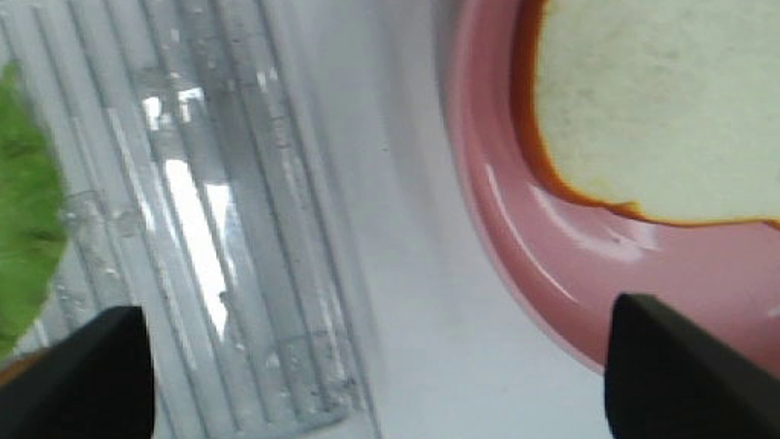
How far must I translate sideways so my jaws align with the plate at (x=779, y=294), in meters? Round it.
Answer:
0.16 m to the right
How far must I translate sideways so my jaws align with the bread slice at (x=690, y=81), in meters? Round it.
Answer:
0.11 m to the right
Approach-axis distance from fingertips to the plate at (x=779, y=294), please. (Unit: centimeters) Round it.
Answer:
15 cm
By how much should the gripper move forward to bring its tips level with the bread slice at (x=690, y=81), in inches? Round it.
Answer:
6 in
